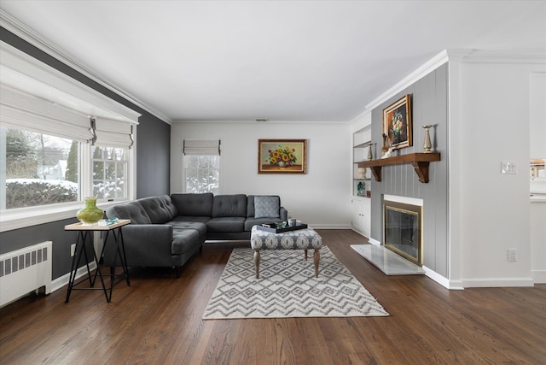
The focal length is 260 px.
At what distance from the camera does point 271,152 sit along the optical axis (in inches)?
236

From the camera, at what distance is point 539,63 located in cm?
282

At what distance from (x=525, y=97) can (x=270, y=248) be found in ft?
10.5

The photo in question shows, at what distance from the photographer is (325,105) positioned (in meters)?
4.74

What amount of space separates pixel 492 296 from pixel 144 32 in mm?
4157

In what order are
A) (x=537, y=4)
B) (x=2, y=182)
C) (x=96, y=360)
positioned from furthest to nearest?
(x=2, y=182), (x=537, y=4), (x=96, y=360)

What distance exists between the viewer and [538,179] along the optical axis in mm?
3492

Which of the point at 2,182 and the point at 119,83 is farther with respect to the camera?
the point at 119,83

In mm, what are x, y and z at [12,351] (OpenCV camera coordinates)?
(-1733, 1123, 1752)

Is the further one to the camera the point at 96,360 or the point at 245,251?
the point at 245,251

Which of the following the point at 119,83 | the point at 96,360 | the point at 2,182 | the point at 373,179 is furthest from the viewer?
the point at 373,179

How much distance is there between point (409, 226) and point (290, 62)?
261 cm

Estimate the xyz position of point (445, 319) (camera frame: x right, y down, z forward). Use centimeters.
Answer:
(143, 113, 218)

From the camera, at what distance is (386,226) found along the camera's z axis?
424cm

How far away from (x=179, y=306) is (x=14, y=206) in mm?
1883

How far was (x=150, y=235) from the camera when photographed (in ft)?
10.0

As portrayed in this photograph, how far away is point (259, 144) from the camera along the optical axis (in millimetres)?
5969

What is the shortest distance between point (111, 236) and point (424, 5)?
3816 millimetres

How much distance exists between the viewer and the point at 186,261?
11.2ft

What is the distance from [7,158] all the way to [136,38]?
1.68m

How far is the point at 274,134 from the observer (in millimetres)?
6004

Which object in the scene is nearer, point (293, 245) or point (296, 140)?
point (293, 245)

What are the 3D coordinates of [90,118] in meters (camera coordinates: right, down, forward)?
(-2.39, -0.84, 3.46)
